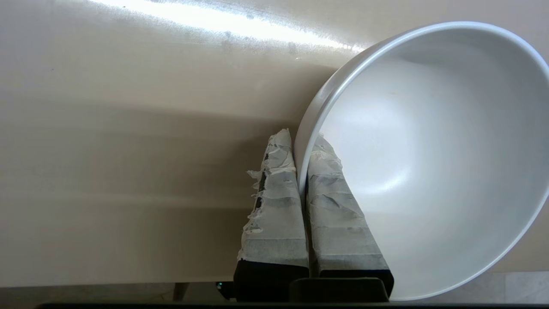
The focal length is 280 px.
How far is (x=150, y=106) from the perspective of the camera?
6.07 inches

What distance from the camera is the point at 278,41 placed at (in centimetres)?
16.2

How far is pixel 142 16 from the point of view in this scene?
0.466 ft

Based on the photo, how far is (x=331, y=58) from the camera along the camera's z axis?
0.567 ft

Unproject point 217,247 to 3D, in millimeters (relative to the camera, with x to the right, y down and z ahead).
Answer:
(-38, 59, 186)

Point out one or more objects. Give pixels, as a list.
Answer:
- dish (428,150)

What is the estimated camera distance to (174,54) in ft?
0.493

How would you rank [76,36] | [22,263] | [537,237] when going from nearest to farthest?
[76,36] < [22,263] < [537,237]

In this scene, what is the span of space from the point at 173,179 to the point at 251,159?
0.162 ft

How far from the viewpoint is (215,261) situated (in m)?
0.187

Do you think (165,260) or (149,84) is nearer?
(149,84)

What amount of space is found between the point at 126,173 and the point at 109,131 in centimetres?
2.6

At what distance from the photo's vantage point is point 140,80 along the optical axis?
0.150m

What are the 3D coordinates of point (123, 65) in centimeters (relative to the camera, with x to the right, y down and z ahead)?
(-8.0, -4.9, 14.6)

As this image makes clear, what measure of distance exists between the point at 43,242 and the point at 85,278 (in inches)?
1.26

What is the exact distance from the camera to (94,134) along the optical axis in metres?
0.151

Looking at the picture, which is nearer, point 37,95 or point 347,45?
point 37,95

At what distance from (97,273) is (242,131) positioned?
0.409 ft
